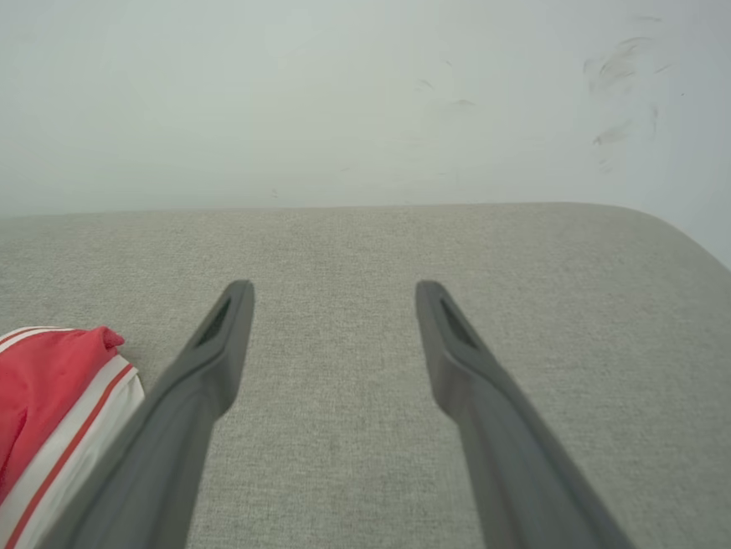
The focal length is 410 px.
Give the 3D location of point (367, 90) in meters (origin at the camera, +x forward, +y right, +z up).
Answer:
(0.543, 0.002, 0.247)

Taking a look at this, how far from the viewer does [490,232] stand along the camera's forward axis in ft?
1.34

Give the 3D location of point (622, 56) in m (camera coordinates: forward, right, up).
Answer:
(0.535, 0.328, 0.279)

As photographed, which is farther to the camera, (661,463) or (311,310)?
(311,310)

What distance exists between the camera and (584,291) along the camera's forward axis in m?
0.34

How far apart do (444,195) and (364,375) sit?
0.43 m

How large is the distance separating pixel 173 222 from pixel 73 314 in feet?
0.52

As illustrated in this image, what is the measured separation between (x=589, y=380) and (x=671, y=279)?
16.1cm

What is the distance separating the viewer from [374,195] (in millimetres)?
631

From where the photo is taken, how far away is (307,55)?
0.52 metres

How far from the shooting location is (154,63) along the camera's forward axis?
510 mm

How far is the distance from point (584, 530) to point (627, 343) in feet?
0.91

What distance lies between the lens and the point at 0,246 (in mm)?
386

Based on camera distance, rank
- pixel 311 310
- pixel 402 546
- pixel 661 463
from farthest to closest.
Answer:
pixel 311 310 > pixel 661 463 > pixel 402 546

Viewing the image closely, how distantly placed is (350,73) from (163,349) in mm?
426

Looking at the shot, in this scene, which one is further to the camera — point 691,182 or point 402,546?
point 691,182

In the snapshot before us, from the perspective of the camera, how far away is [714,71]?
0.55 m

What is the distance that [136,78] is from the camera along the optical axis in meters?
0.52

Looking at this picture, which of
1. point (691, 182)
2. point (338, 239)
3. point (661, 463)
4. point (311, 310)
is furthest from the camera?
point (691, 182)

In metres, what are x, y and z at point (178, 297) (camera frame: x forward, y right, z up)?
(0.316, -0.150, -0.019)

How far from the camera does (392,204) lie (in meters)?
0.64

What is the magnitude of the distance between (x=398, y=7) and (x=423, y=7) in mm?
30

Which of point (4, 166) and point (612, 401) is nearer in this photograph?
point (612, 401)
